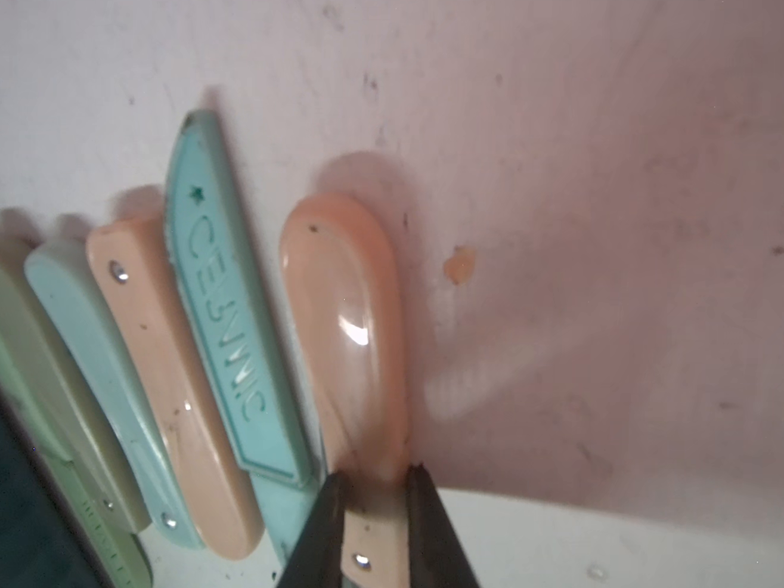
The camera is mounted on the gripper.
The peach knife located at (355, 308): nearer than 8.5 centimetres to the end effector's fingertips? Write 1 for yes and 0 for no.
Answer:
1
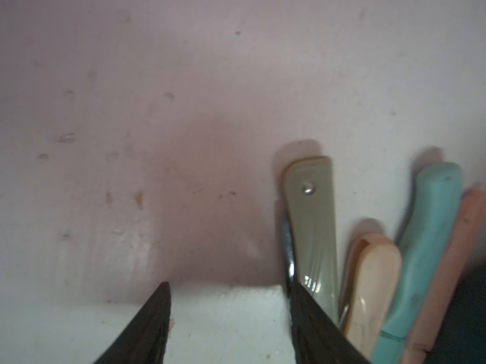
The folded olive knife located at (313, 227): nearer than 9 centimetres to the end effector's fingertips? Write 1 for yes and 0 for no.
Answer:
1
